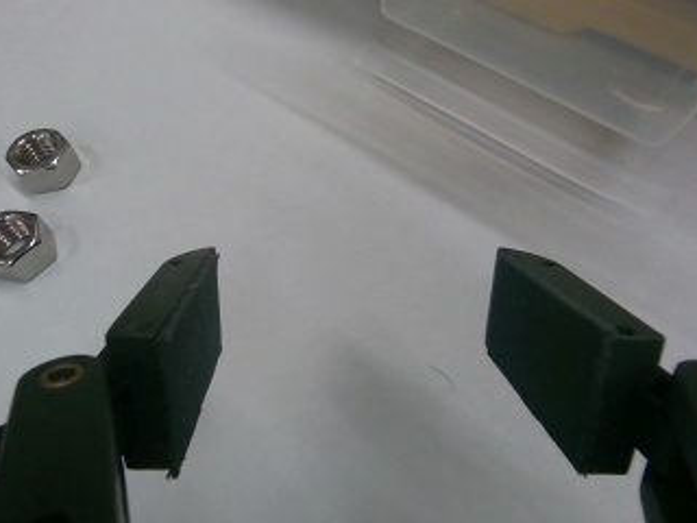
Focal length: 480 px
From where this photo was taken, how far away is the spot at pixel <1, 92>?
19.0 cm

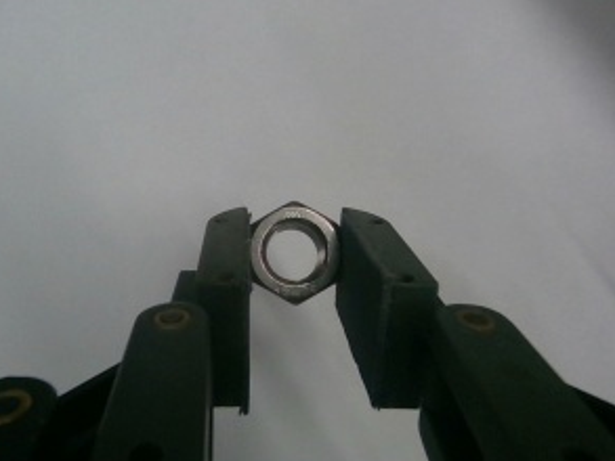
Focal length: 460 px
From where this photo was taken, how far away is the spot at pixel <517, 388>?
6.0 cm

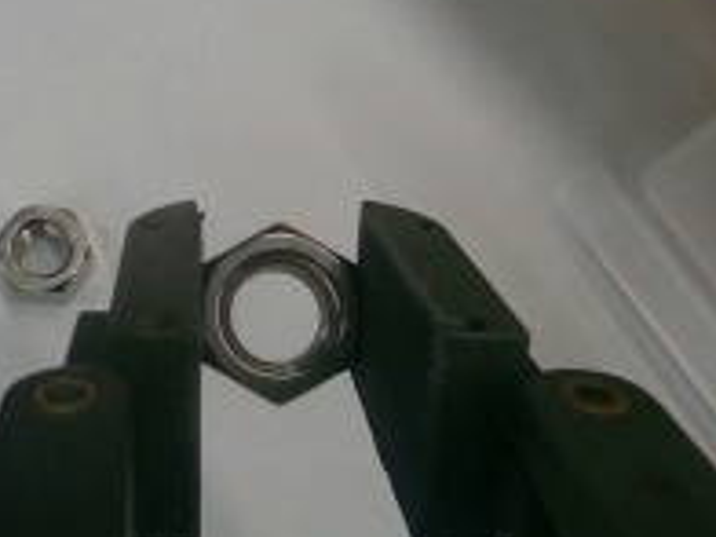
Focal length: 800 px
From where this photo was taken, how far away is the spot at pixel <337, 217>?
20.7 cm

